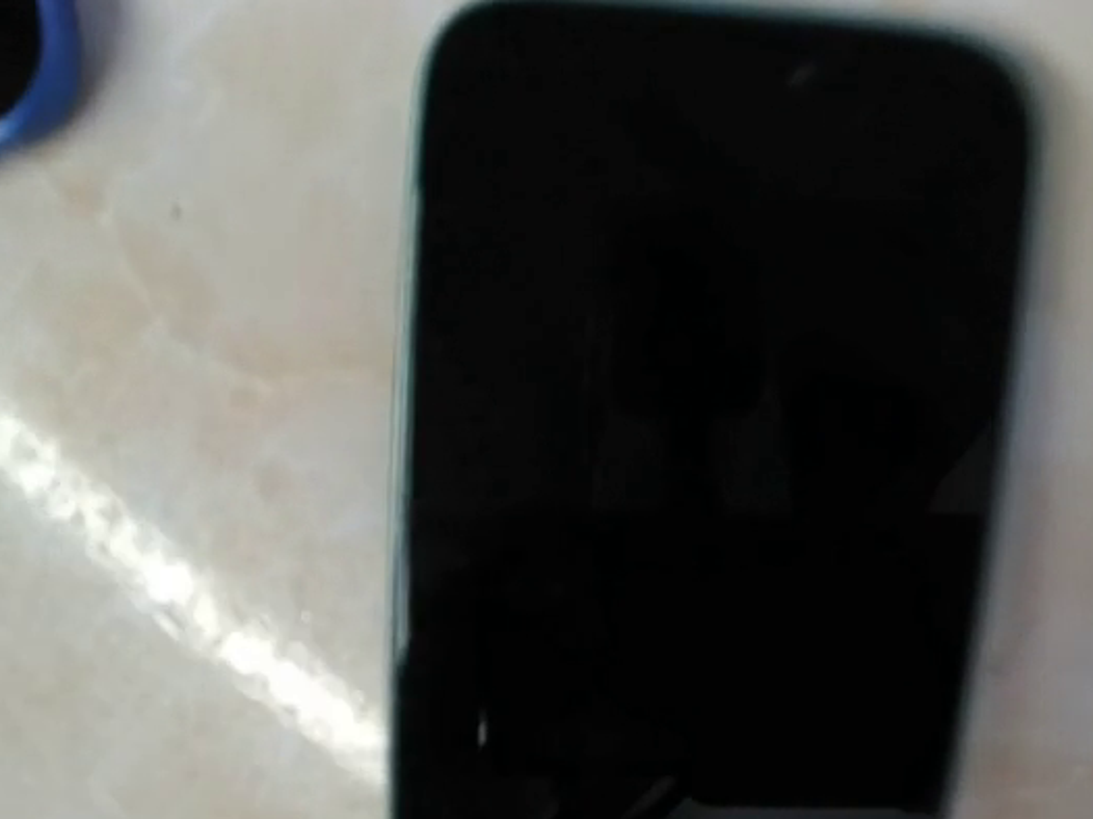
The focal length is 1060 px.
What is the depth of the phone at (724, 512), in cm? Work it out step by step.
Real size ≈ 7.1 cm
Edge pixels: (405, 494), (988, 527)
Apparent size = √((988 − 405)² + (527 − 494)²) = 584 px
Distance = focal length × real size / apparent size = 1060 × 7.1 / 584 = 12.9 cm
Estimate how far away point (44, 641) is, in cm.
13.4
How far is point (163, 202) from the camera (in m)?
0.123
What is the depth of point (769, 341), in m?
0.121
